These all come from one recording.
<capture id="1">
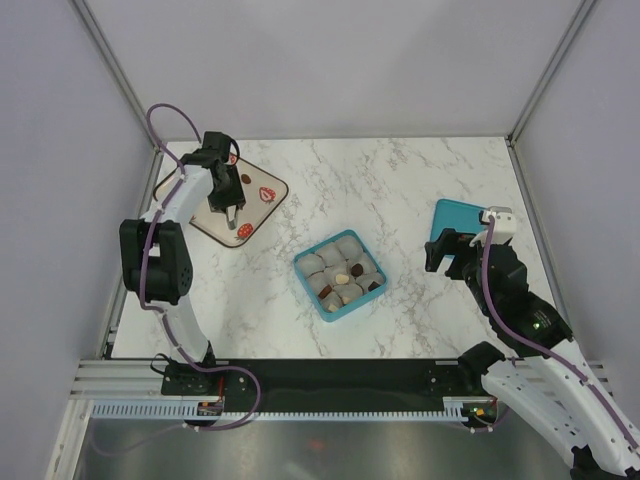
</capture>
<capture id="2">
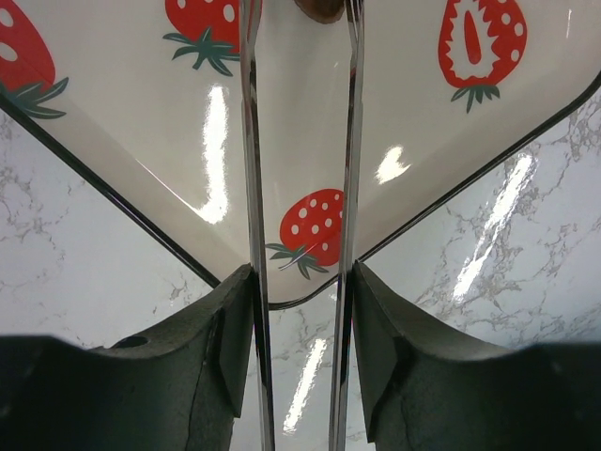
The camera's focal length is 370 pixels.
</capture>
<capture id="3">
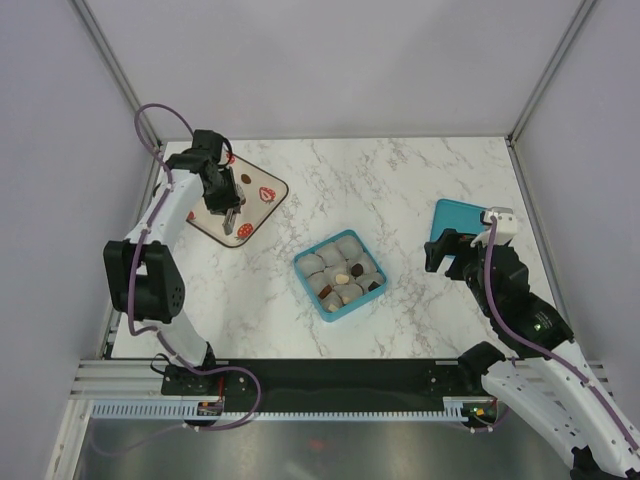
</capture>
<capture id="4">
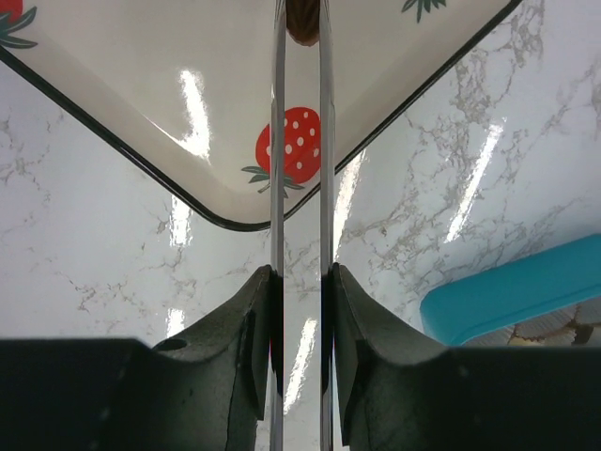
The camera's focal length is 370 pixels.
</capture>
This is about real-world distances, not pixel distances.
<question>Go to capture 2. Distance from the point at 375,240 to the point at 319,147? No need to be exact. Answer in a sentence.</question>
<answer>My estimate is 66 millimeters.</answer>
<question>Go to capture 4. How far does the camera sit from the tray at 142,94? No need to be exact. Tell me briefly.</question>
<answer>222 millimeters or so.</answer>
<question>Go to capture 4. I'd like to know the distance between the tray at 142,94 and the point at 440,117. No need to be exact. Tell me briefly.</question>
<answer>Just about 197 millimeters.</answer>
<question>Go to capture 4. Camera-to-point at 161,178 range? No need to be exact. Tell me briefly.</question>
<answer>Estimated at 233 millimeters.</answer>
